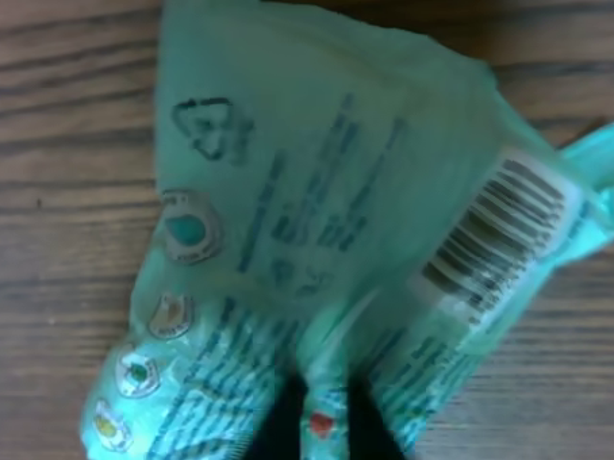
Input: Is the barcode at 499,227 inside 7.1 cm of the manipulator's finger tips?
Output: yes
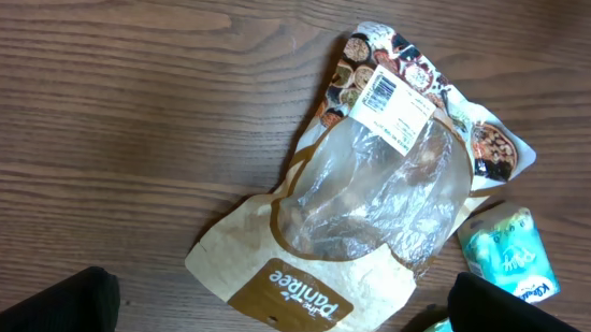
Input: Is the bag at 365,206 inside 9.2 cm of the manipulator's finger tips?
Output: no
